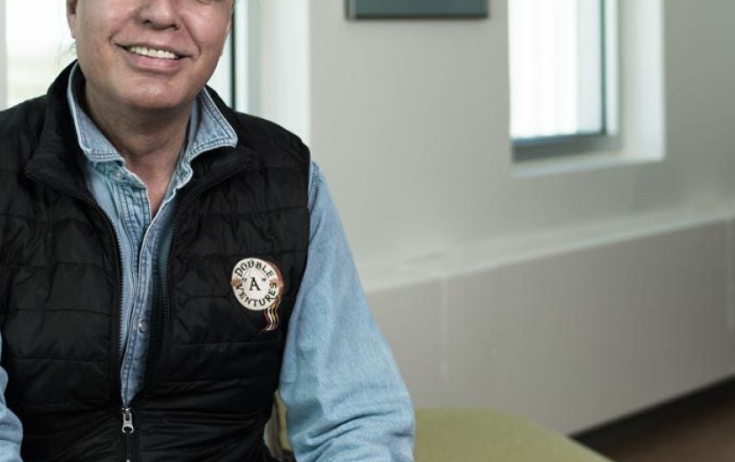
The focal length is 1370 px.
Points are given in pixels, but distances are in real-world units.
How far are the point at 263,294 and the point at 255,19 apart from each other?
1.57 m

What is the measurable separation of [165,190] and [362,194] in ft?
5.15

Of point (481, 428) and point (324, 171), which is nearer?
point (481, 428)

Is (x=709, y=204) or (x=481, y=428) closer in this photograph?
(x=481, y=428)

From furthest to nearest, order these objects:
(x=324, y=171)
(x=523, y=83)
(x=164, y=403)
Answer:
(x=523, y=83) → (x=324, y=171) → (x=164, y=403)

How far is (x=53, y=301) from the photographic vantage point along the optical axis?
1.56 m

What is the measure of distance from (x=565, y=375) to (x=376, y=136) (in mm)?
904

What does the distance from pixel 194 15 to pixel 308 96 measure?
4.73 ft

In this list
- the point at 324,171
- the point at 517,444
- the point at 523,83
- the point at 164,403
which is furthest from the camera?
the point at 523,83

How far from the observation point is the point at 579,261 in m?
3.73

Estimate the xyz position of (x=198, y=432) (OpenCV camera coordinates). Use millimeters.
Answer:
(-205, 245, 1653)

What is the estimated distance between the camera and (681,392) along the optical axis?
13.9ft

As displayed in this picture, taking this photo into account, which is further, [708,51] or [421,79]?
[708,51]

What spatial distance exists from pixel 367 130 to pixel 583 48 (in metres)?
1.36

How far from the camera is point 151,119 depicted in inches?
65.4

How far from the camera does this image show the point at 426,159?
3455mm

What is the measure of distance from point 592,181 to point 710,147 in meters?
0.75

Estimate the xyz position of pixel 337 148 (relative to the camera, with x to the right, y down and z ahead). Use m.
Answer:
(-0.07, -0.19, 3.18)

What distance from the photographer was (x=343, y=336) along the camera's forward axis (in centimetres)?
176

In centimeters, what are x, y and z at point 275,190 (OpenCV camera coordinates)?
(-12, -5, 175)

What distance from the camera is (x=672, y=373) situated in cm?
417

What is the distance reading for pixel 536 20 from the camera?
4.11 meters

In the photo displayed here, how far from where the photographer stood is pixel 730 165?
477cm
